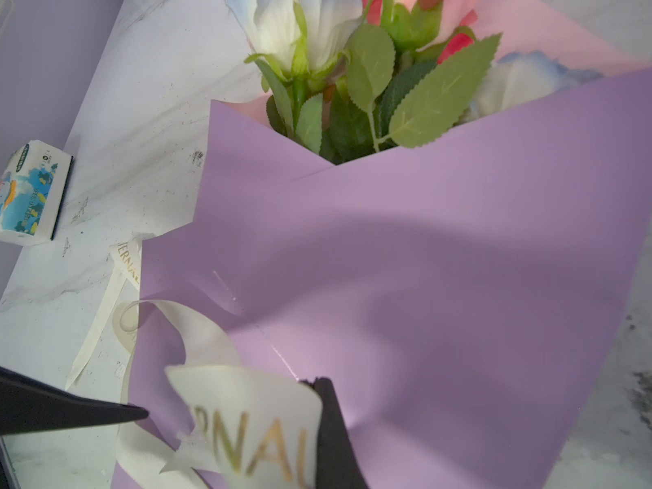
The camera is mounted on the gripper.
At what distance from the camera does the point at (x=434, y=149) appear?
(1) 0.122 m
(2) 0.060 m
(1)

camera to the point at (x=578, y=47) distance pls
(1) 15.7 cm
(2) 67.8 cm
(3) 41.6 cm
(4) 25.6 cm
(1)

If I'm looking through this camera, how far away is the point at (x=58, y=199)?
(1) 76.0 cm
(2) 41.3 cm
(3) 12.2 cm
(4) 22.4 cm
(2)

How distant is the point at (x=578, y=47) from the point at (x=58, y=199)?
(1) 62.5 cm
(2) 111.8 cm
(1)

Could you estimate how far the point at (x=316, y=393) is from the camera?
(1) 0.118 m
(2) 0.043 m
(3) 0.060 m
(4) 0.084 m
(4)

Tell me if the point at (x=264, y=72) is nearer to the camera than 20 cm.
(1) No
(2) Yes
(2)

